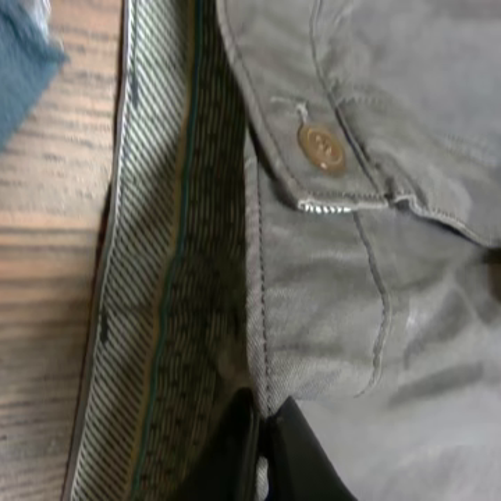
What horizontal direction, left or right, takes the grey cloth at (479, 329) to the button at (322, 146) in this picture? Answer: Left
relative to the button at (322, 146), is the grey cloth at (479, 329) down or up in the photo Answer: Down
